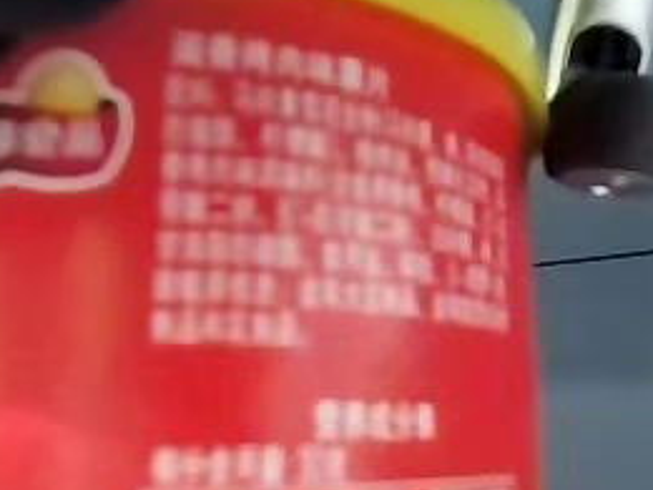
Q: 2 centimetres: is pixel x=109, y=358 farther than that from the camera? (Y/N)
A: Y
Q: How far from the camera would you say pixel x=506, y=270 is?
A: about 7.8 centimetres
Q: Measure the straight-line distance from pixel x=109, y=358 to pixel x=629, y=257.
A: about 21.5 centimetres
